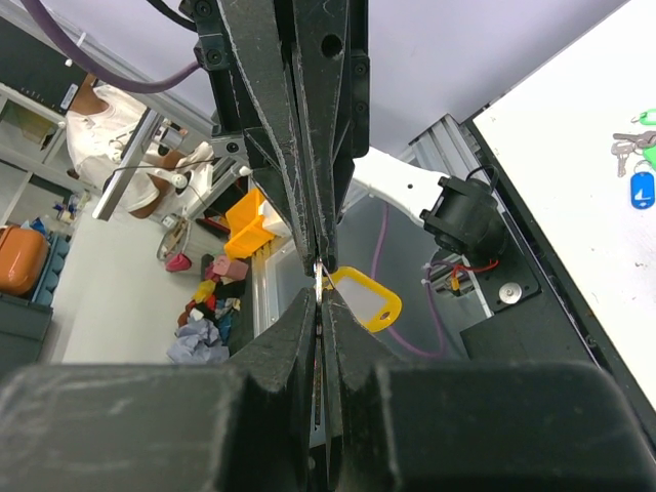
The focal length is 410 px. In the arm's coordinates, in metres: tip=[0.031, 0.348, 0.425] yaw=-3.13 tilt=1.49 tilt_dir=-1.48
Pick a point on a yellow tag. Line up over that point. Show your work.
Yellow tag: at (365, 297)
Spot straight below the gripper: (621, 432)
Gap right in the picture ≈ 0.001 m
Gap up in the picture ≈ 0.008 m
Picture right, in the arm's axes = (cos(yaw), sin(yaw)) = (cos(-3.13), sin(-3.13)) = (-1.000, -0.012)
Picture up, in the arm's axes = (-sin(yaw), cos(yaw)) = (0.012, -1.000)
Move = gap right × picture right + gap up × picture up = 0.001 × (-1.000, -0.012) + 0.008 × (0.012, -1.000) = (-0.001, -0.008) m
New position = tip + move = (0.031, 0.348) + (-0.001, -0.008) = (0.030, 0.340) m
Length of the move = √((-0.001)² + (-0.008)²) = 0.008 m
Already lined up (within 0.02 m)? 0.008 < 0.02, so yes
